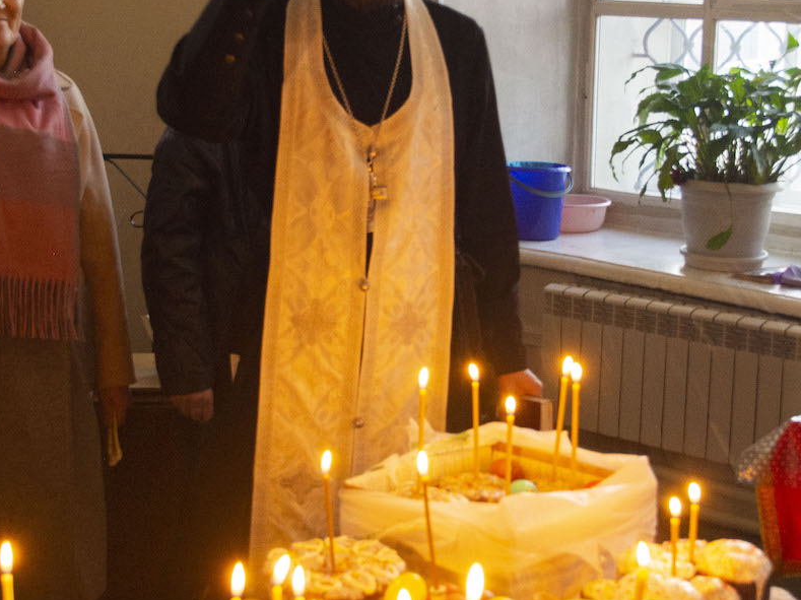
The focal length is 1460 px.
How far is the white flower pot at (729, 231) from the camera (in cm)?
393.8
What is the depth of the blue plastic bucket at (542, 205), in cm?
434.8
